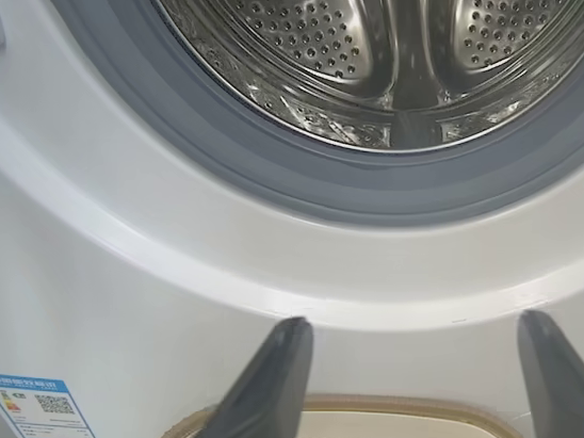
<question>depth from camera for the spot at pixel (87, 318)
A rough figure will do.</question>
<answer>38 cm</answer>
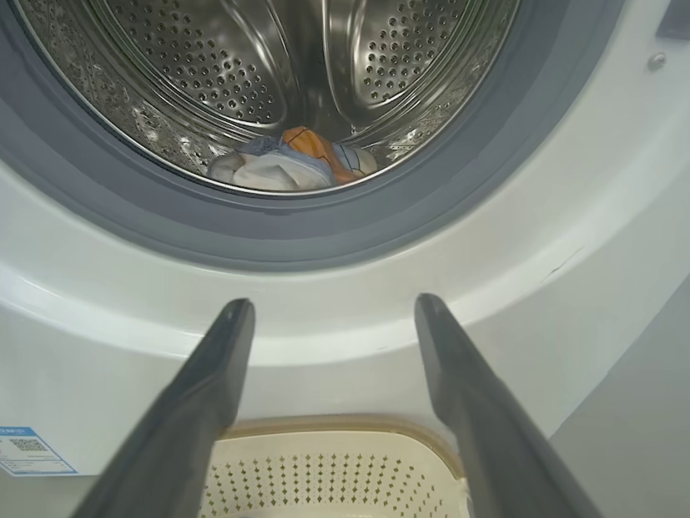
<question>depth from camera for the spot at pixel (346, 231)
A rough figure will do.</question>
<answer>25 cm</answer>
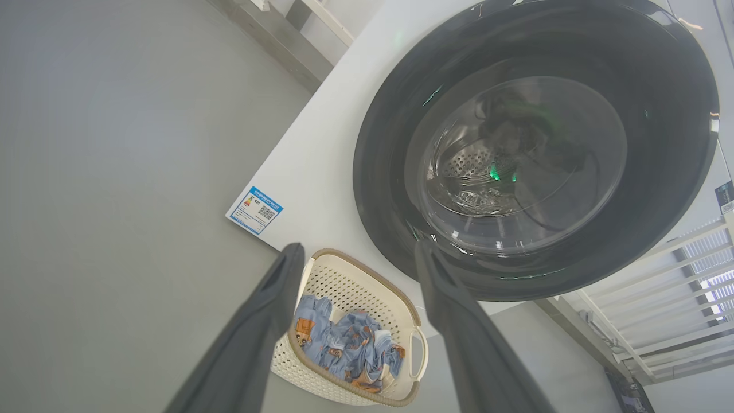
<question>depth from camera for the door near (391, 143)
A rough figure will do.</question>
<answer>37 cm</answer>
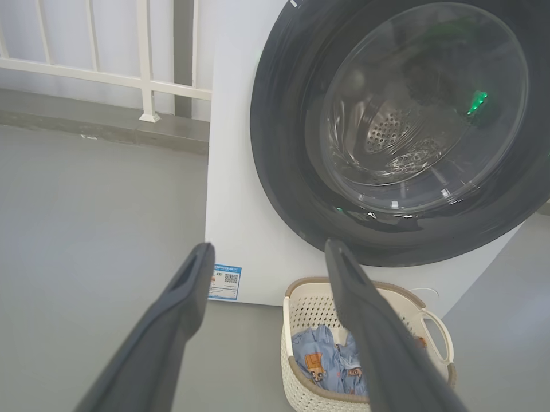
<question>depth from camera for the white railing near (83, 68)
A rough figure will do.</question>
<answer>95 cm</answer>
